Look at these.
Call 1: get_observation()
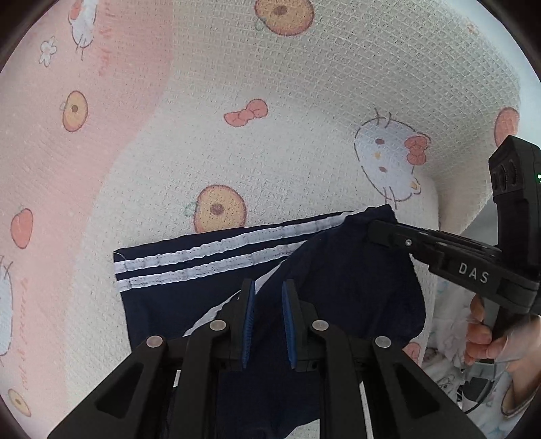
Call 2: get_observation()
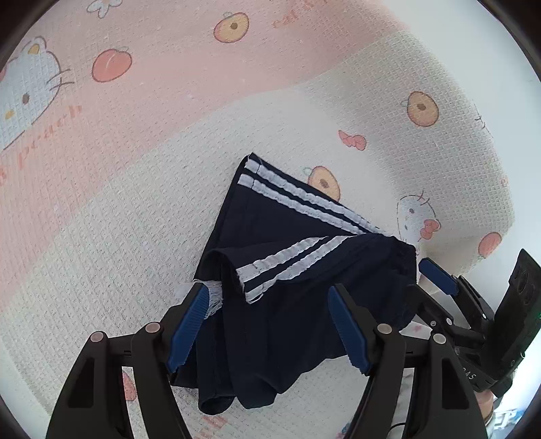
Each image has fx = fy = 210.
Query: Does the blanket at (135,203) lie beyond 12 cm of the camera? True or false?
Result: True.
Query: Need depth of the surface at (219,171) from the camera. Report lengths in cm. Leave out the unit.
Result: 20.4
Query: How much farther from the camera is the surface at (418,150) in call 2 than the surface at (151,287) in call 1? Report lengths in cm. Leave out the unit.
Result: 11.4
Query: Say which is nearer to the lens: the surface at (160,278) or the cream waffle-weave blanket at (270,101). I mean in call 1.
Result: surface at (160,278)
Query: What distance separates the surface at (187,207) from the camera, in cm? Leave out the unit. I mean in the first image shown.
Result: 19.4
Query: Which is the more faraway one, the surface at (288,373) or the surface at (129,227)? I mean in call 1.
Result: surface at (129,227)
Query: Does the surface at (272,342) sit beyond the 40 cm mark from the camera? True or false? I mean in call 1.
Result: False.
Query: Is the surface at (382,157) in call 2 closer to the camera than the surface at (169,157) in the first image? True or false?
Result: False.
